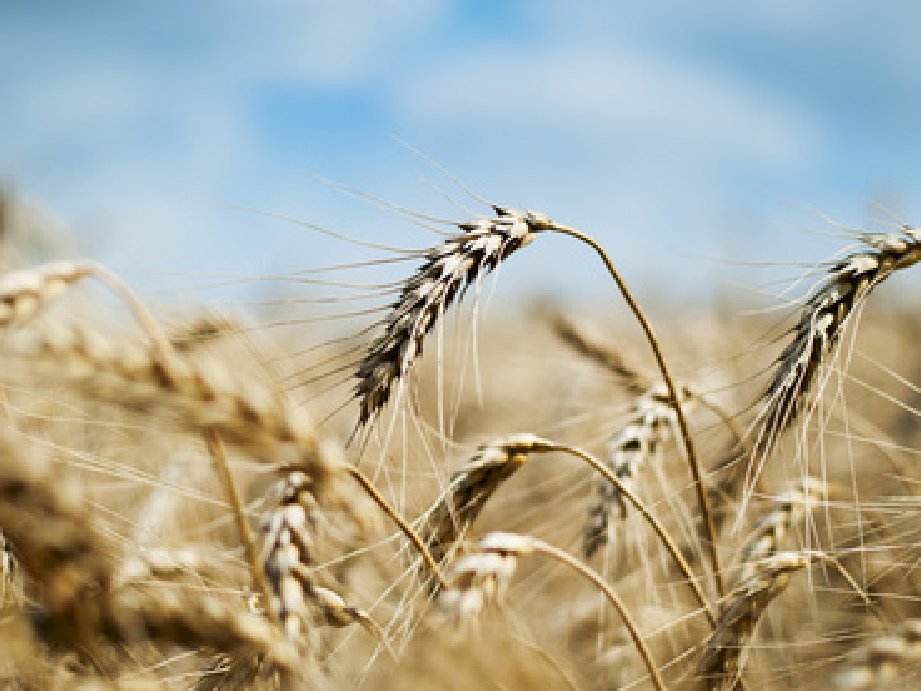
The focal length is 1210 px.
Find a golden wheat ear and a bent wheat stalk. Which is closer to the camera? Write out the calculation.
Golden wheat ear: at (436, 301), depth ≈ 37.3 cm
Bent wheat stalk: at (671, 391), depth ≈ 41.0 cm
Comparison: 37.3 < 41.0
Closer to the camera: golden wheat ear
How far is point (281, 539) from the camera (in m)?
0.331
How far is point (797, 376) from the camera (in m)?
0.390
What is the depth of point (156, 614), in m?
0.286
